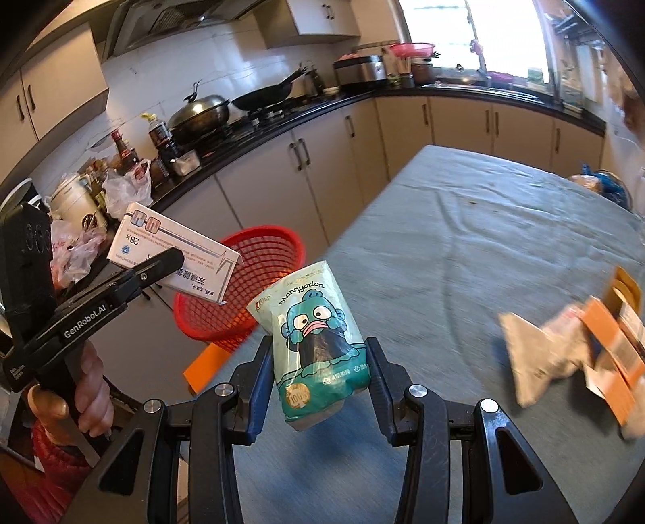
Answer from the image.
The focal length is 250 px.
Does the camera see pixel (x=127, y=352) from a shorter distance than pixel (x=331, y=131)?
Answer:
yes
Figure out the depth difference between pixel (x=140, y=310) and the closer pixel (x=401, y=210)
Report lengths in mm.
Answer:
~317 mm
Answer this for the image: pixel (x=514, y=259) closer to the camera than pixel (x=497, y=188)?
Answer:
yes
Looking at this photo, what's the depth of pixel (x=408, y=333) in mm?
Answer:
~205 mm
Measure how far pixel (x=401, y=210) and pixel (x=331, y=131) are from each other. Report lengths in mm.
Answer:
~956 mm
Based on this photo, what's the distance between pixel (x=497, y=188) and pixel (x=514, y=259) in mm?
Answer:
~180 mm
